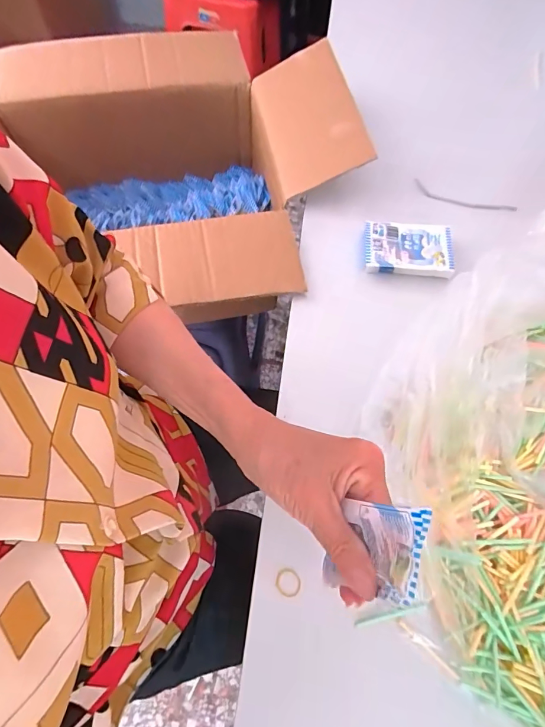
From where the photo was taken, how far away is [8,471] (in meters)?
0.18

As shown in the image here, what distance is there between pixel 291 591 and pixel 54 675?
0.20 meters

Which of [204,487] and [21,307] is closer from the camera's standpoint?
[21,307]

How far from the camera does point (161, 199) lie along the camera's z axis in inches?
27.80

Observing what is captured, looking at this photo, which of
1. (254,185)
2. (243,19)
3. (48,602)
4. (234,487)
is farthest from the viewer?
(243,19)

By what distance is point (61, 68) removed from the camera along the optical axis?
1.874ft

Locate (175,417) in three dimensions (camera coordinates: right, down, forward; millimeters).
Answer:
(-113, 63, 453)

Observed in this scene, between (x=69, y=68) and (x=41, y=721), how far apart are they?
739 millimetres

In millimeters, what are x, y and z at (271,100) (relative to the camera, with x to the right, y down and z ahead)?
(-2, -387, 572)

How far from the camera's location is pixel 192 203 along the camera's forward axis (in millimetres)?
619

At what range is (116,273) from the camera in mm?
310

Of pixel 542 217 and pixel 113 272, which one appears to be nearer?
pixel 113 272

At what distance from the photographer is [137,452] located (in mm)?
284

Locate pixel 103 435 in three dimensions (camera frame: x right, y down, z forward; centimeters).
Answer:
(-10.0, 4.2, 23.0)

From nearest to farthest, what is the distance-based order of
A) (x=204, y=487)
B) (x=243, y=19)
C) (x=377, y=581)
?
(x=377, y=581) → (x=204, y=487) → (x=243, y=19)

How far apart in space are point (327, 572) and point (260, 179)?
22.76 inches

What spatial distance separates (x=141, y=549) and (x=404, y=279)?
0.40 meters

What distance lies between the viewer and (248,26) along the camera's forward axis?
102.4cm

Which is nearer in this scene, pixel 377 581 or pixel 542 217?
pixel 377 581

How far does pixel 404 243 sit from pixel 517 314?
0.15 m

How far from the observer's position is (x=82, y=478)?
0.21m

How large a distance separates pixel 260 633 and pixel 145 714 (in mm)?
700

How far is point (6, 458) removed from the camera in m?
0.18
